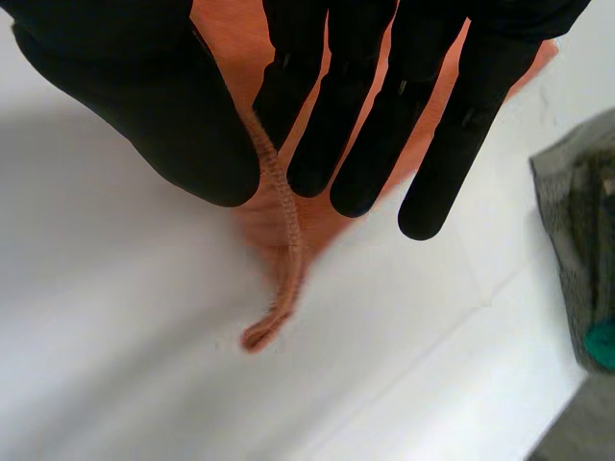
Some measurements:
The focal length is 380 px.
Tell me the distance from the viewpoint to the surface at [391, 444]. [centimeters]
22.6 cm
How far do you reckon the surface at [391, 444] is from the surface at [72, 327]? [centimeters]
18.7 cm
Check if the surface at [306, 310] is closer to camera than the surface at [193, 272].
No
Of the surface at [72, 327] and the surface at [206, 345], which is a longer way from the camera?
The surface at [206, 345]
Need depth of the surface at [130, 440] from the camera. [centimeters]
16.0 cm
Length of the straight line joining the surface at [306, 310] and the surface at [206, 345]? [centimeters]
5.5 cm
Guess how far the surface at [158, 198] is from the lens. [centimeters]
17.3 cm
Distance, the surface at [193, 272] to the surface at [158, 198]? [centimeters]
3.8 cm
